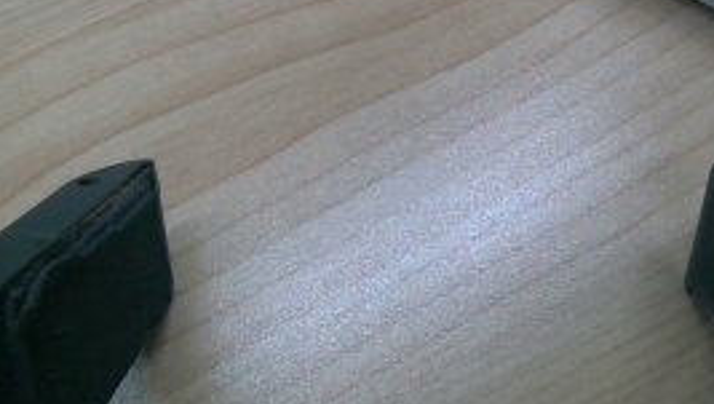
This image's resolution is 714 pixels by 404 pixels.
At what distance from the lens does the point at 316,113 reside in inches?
4.50

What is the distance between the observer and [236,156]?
0.365 feet

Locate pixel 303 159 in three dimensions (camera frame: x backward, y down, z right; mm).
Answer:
(-111, -8, -10)

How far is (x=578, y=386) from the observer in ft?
0.305

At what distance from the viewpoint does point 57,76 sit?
12.0 cm

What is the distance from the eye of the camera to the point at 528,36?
120mm

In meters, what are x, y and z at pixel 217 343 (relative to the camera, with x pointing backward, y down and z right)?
(-0.098, 0.024, -0.023)

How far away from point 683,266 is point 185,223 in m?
0.090

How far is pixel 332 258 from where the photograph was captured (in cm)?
10.3

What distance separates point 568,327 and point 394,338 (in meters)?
0.030

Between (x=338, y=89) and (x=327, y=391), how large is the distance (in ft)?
0.189

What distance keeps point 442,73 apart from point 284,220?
0.044m

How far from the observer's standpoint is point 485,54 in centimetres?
11.9

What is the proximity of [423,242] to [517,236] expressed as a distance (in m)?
0.017

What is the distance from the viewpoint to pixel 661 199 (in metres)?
0.105

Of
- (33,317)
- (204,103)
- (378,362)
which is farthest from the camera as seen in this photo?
(204,103)

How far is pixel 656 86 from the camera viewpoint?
0.115 metres

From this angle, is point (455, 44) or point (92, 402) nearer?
point (92, 402)

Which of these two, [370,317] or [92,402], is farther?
[370,317]

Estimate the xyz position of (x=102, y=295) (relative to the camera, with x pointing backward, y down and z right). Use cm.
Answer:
(-7.5, 1.2, -3.2)

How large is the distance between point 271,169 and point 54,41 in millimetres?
55

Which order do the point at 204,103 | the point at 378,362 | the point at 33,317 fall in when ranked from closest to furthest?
1. the point at 33,317
2. the point at 378,362
3. the point at 204,103

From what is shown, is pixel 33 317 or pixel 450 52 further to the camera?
pixel 450 52
